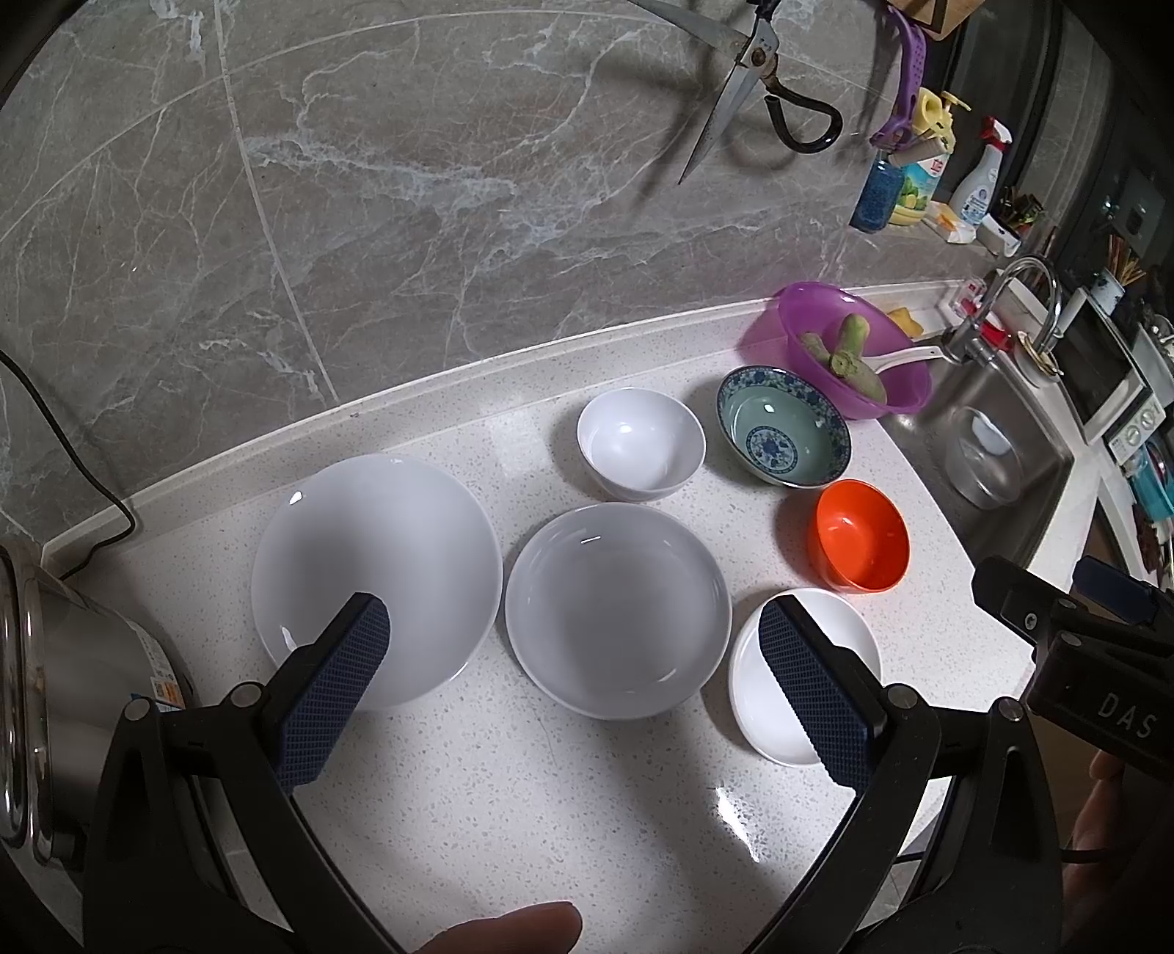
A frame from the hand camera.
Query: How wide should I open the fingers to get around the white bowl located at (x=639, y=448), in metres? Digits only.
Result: 0.108
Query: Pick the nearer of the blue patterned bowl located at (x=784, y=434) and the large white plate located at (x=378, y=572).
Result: large white plate
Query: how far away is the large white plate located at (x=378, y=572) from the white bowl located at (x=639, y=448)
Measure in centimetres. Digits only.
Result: 26.1
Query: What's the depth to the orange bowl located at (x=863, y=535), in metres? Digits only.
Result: 0.380
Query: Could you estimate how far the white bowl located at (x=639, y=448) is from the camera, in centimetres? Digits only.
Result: 42.7
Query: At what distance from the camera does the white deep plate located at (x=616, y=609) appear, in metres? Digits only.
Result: 0.344
